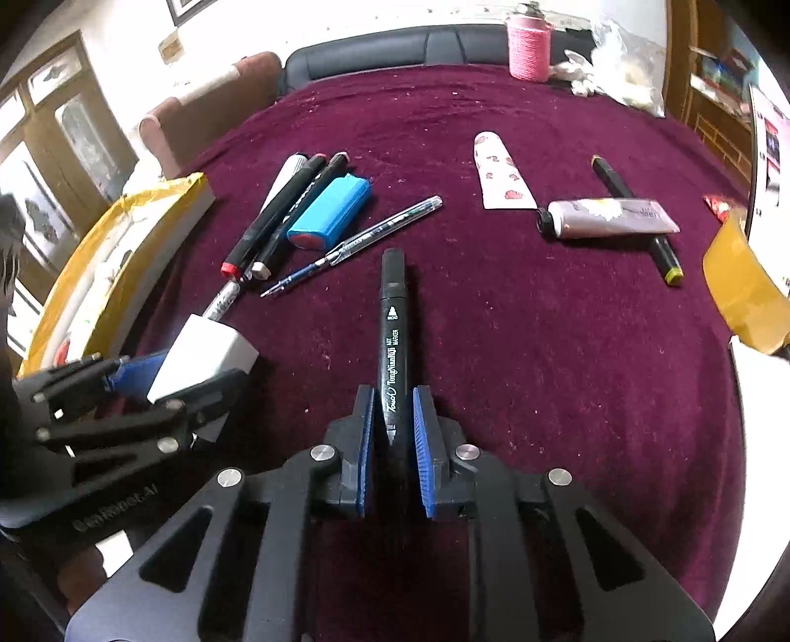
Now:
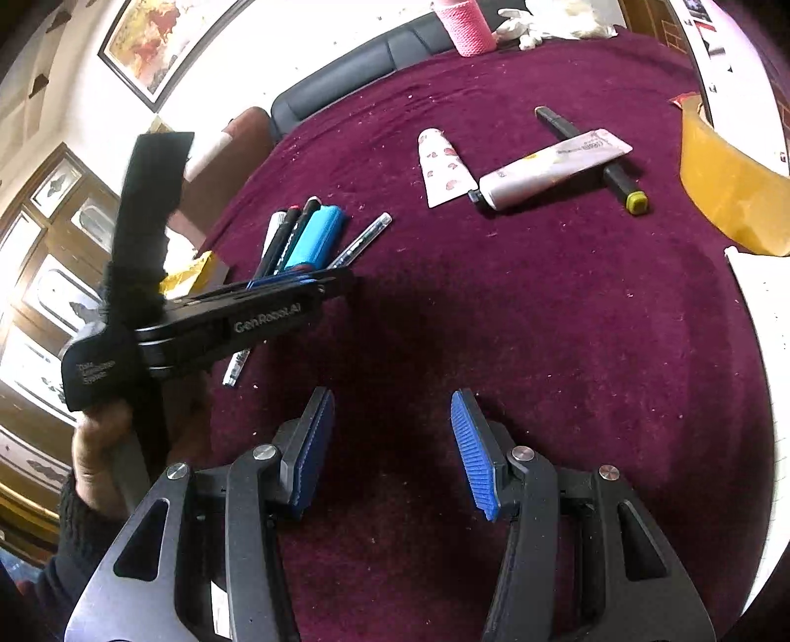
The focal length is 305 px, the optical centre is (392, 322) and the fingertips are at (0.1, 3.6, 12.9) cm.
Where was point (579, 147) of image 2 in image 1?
[638, 211]
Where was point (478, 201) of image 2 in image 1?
[547, 222]
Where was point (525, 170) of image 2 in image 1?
[594, 212]
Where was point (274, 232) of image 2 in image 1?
[291, 174]
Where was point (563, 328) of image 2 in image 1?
[609, 364]
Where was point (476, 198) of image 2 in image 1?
[546, 219]
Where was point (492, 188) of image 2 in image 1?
[564, 216]
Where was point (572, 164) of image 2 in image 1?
[631, 223]
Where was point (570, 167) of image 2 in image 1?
[630, 225]
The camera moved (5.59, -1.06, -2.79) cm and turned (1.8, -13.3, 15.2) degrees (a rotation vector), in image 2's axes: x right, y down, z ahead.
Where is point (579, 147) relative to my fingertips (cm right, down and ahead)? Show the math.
Same point in image 1: (638, 211)
Lens distortion: too large to triangulate
Estimated depth ≈ 13.5 cm
Right of the camera ≈ 11.3 cm
Down from the camera ≈ -10.5 cm
From the fingertips = (right, down, depth) - fingertips = (11.3, -10.5, 13.5) - (0.1, 3.6, 12.9) = (11.2, -14.1, 0.6) cm
Would closing now pinch that exact spot? no
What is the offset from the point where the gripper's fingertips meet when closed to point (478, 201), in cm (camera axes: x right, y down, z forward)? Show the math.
Same point in image 1: (547, 222)
Lens distortion: too large to triangulate
Estimated depth ≈ 16.6 cm
Right of the camera ≈ 5.2 cm
Down from the camera ≈ -7.2 cm
From the fingertips = (right, down, depth) - fingertips = (5.2, -7.2, 16.6) - (0.1, 3.6, 12.9) = (5.1, -10.8, 3.7) cm
Would closing now pinch that exact spot? no
